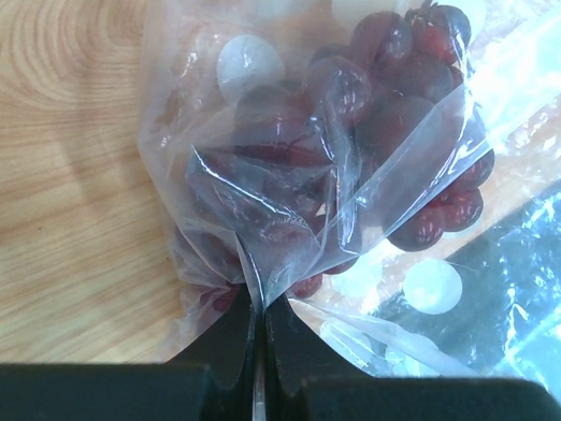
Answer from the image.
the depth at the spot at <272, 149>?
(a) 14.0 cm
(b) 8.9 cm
a
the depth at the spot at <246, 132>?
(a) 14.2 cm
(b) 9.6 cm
a
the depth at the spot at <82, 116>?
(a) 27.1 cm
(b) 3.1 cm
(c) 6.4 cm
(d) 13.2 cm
d
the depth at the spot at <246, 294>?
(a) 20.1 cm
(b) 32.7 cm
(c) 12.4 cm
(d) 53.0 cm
c
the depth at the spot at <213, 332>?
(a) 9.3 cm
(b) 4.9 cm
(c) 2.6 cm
a
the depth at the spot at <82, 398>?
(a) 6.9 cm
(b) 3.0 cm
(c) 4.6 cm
b
